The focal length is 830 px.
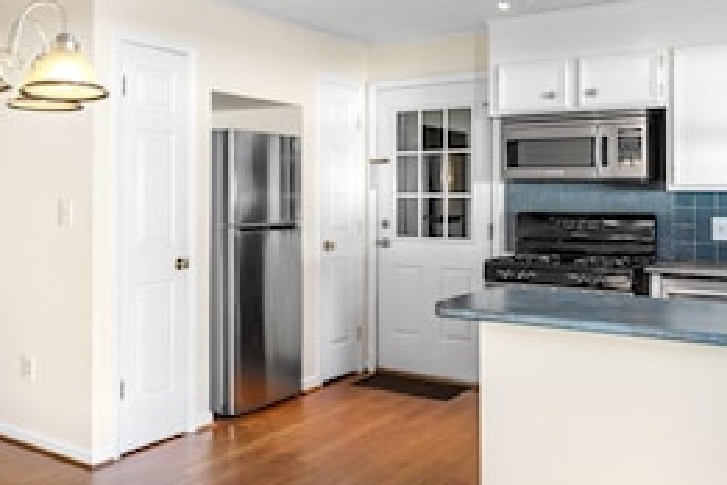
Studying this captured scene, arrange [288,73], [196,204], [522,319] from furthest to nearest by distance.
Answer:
[288,73], [196,204], [522,319]

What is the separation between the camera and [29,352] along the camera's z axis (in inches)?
154

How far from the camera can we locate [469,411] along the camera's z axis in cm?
520

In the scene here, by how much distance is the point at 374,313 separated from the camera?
621cm

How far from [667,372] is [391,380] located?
325cm

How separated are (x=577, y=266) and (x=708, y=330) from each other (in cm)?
249

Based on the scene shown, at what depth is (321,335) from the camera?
5642 mm

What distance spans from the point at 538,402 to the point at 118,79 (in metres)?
2.25

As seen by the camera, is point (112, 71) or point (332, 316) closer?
point (112, 71)

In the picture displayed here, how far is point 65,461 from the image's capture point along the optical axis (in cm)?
378

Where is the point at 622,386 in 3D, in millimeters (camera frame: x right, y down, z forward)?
(744, 426, 2846)

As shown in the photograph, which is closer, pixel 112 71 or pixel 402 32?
pixel 112 71

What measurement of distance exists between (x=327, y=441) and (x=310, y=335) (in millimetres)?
1171

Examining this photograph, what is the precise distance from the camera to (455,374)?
19.6 ft

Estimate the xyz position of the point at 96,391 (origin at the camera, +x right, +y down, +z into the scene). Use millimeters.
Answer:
(-1236, 694, 3728)

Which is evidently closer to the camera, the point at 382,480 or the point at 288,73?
the point at 382,480

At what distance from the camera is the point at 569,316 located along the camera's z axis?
285 centimetres

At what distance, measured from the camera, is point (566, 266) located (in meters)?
5.15

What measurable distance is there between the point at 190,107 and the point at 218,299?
3.62ft

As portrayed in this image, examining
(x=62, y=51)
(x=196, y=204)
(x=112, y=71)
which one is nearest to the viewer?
(x=62, y=51)

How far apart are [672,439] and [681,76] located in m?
2.82

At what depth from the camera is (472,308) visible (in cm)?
295

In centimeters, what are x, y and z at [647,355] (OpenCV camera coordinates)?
(80, 33, 280)
